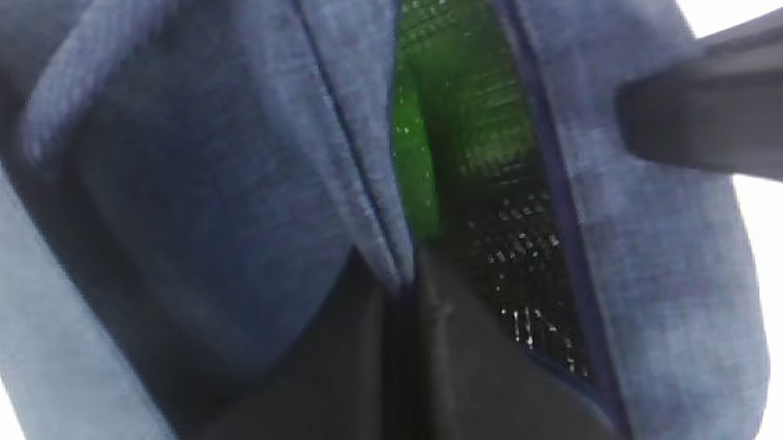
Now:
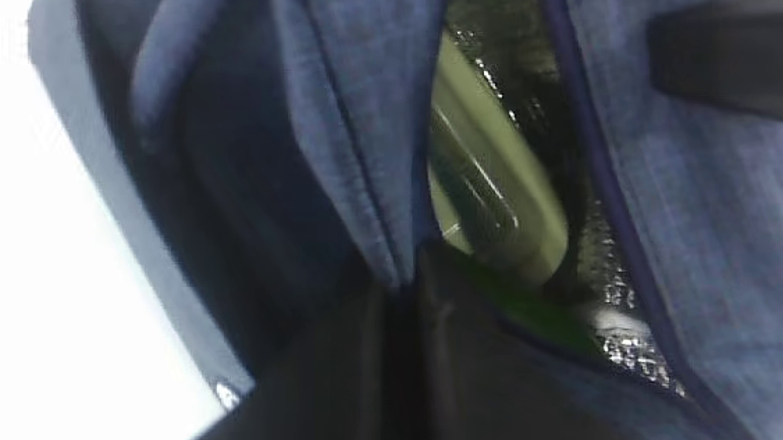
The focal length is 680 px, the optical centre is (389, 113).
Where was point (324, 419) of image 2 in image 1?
on the gripper
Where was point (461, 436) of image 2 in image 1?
on the gripper
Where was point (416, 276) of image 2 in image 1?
on the gripper
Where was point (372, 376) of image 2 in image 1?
on the gripper
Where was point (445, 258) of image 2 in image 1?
on the gripper
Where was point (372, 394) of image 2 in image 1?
on the gripper
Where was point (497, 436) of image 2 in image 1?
on the gripper
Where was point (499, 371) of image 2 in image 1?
on the gripper
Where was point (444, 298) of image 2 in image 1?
on the gripper
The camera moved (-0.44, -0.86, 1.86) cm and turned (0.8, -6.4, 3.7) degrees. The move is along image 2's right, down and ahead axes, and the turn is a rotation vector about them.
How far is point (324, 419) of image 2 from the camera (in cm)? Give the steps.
Match in image 1: it moves with the camera, so can't triangulate
Depth by eye ≈ 6.8 cm
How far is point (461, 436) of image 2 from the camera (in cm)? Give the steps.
Match in image 1: it moves with the camera, so can't triangulate
Depth by eye ≈ 6.5 cm
